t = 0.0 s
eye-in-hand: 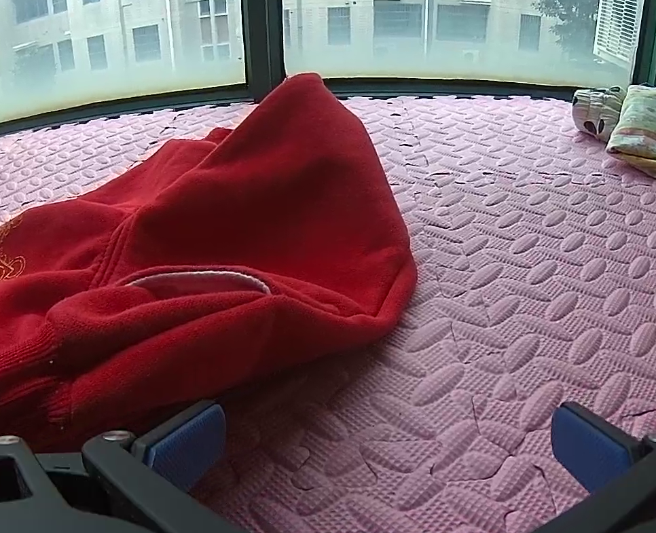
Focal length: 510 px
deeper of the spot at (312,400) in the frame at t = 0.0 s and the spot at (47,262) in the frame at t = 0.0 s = the spot at (47,262) in the frame at t = 0.0 s
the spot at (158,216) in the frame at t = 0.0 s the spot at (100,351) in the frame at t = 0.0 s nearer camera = the spot at (100,351) in the frame at t = 0.0 s
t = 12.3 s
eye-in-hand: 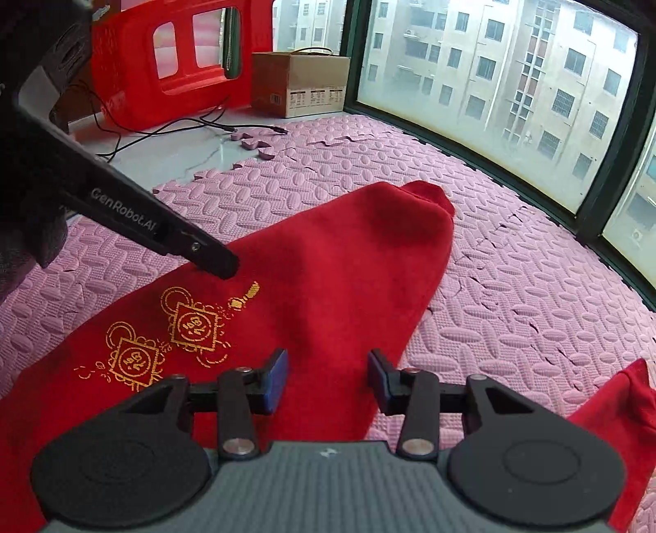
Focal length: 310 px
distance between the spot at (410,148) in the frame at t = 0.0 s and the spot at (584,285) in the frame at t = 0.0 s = 0.264 m
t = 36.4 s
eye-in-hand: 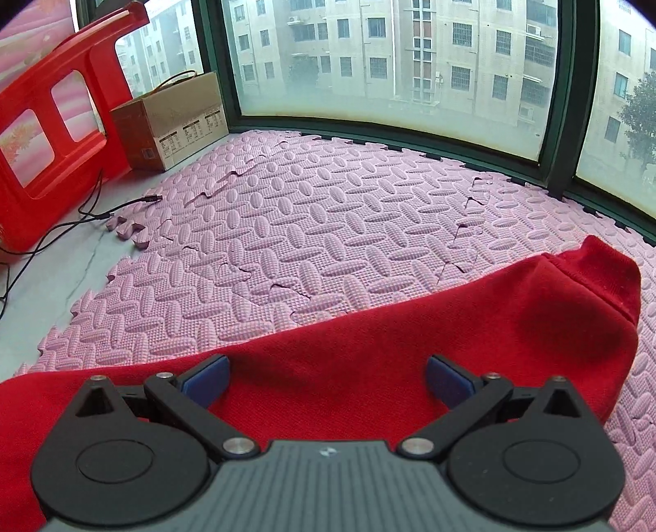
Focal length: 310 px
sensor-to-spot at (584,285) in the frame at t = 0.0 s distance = 0.289 m
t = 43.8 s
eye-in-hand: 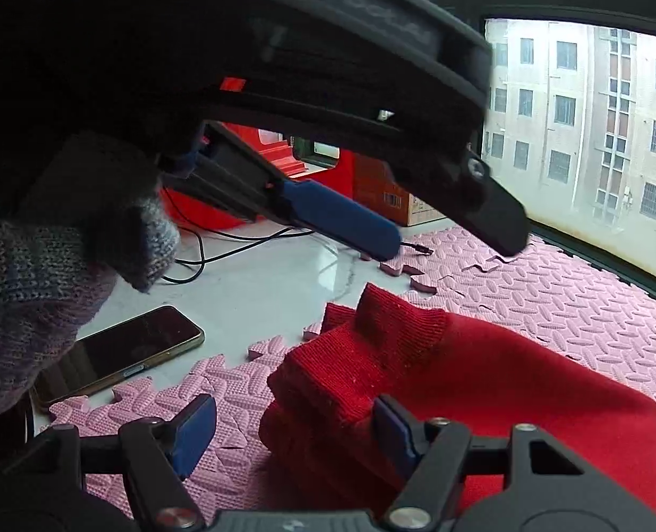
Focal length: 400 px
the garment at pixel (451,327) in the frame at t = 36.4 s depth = 0.156 m
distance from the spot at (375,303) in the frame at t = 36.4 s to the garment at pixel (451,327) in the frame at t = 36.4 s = 0.062 m
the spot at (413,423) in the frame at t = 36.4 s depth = 0.122 m
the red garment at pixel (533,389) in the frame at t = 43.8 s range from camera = 0.180 m
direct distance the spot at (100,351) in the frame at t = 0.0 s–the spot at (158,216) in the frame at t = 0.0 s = 0.154 m
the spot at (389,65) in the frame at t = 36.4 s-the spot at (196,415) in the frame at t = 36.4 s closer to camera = the spot at (196,415) in the frame at t = 36.4 s
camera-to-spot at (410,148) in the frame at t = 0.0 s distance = 0.503 m
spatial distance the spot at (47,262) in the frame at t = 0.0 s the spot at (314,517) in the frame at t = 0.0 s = 0.237 m
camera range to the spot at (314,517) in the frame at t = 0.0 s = 0.175 m
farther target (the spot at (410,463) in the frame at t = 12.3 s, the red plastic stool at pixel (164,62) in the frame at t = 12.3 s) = the red plastic stool at pixel (164,62) in the frame at t = 12.3 s
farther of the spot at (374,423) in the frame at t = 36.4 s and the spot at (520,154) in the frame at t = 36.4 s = the spot at (520,154) in the frame at t = 36.4 s
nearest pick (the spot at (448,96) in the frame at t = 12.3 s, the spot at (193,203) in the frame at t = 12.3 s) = the spot at (193,203) in the frame at t = 12.3 s
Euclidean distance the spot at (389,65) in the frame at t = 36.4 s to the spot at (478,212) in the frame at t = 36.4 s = 0.273 m
